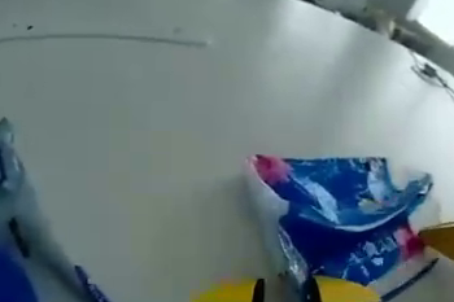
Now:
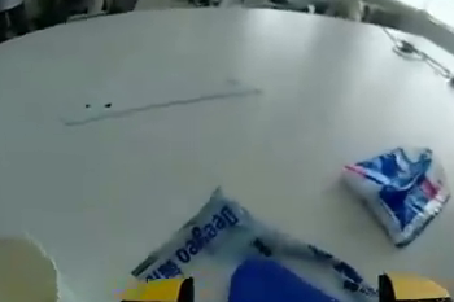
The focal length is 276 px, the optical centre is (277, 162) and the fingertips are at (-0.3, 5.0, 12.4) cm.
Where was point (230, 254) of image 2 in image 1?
out of view
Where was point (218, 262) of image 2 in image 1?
out of view
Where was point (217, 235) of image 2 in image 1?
out of view
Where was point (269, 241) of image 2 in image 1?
[29, 230]
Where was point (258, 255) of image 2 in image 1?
[12, 247]
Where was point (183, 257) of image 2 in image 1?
out of view
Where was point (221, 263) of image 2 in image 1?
out of view
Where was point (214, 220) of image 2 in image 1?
out of view
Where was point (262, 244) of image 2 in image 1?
[19, 230]
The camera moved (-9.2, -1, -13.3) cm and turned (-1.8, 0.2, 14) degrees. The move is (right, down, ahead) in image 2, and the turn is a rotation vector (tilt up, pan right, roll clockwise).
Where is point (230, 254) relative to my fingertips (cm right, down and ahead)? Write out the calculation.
In image 1: out of view, so can't triangulate
Estimated depth: about 20.2 cm
Right of the camera: about -3.6 cm
Down from the camera: about 7.1 cm
From the fingertips = (right, down, depth) - fingertips = (-3.6, 7.1, 20.2) - (-0.3, 5.0, 12.4) = (-3.3, 2.1, 7.8) cm
Between the fingers? no
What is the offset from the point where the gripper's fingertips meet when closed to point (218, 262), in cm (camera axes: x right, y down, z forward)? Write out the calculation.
In image 1: out of view, so can't triangulate
Estimated depth: about 19.6 cm
Right of the camera: about -4.5 cm
Down from the camera: about 7.6 cm
From the fingertips = (right, down, depth) - fingertips = (-4.5, 7.6, 19.6) - (-0.3, 5.0, 12.4) = (-4.2, 2.6, 7.2) cm
Between the fingers? no
